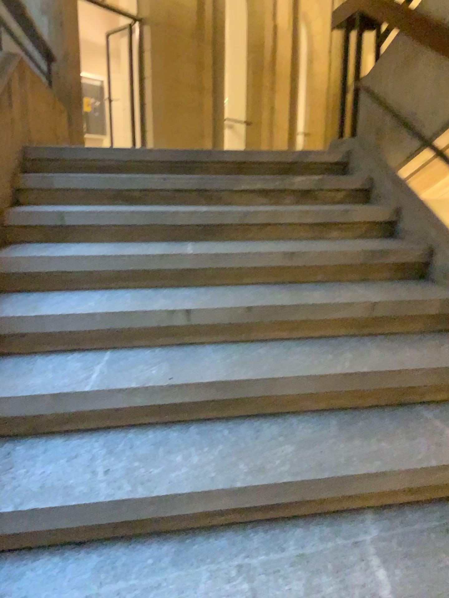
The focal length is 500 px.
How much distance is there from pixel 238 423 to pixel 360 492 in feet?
1.38

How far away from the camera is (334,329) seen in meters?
1.97

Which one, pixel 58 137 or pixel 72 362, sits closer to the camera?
pixel 72 362

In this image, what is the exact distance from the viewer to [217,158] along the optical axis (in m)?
2.88

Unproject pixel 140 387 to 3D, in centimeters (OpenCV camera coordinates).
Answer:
(-25, 29, 152)

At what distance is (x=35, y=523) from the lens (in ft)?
4.05

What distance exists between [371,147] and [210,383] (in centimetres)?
208

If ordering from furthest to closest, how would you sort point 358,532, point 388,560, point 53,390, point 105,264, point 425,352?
point 105,264
point 425,352
point 53,390
point 358,532
point 388,560

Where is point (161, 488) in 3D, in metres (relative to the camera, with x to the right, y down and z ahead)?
(-0.16, 0.50, 1.27)

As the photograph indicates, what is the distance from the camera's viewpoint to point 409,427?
156 cm

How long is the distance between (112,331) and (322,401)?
80 centimetres

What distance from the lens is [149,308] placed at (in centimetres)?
185

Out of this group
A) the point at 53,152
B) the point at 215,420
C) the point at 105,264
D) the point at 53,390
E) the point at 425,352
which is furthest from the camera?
the point at 53,152

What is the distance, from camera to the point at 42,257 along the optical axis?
2.06 metres

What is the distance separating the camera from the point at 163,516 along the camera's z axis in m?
1.31

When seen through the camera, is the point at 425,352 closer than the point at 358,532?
No

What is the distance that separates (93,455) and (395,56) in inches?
112

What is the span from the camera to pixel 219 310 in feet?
6.14

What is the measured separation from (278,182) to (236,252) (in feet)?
2.63

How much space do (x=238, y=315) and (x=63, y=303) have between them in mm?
651

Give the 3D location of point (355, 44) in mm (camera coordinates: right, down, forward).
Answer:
(896, -1686, 3379)

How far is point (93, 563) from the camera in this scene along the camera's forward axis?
3.99 ft

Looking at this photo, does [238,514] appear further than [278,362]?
No
